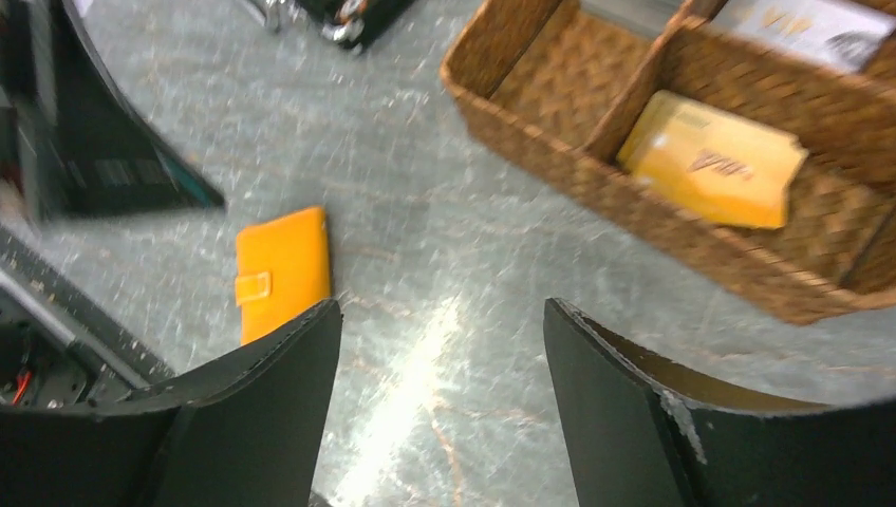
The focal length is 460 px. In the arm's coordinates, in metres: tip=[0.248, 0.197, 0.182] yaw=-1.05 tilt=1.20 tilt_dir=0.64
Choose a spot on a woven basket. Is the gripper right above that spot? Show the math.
Woven basket: pixel (552, 116)
Where the gripper would land: (518, 351)
Error right in the picture ~ 0.034 m
Error up in the picture ~ 0.168 m
Picture right, in the arm's axes = (cos(yaw), sin(yaw)) = (cos(-1.05), sin(-1.05)) = (0.498, -0.867)
Picture up, in the arm's axes = (-sin(yaw), cos(yaw)) = (0.867, 0.498)
Move = error right * picture right + error up * picture up = 0.034 * (0.498, -0.867) + 0.168 * (0.867, 0.498) = (0.163, 0.054) m
New position = tip + move = (0.248, 0.197) + (0.163, 0.054) = (0.411, 0.251) m
Length of the move = sqrt(0.163**2 + 0.054**2) = 0.172 m
Lined up (within 0.02 m)? 0.172 >= 0.02, so no
